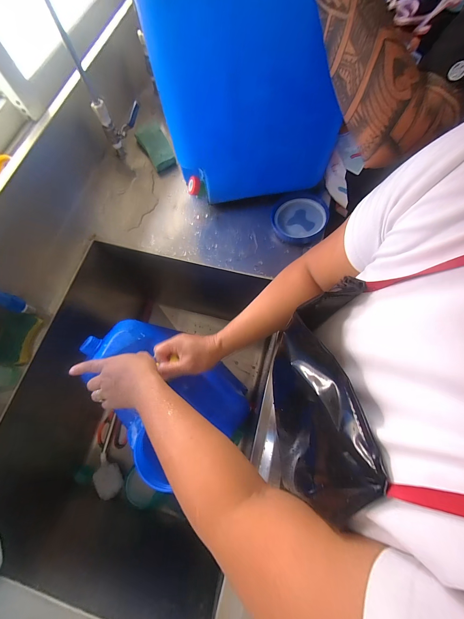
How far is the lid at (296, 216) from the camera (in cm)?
58.8
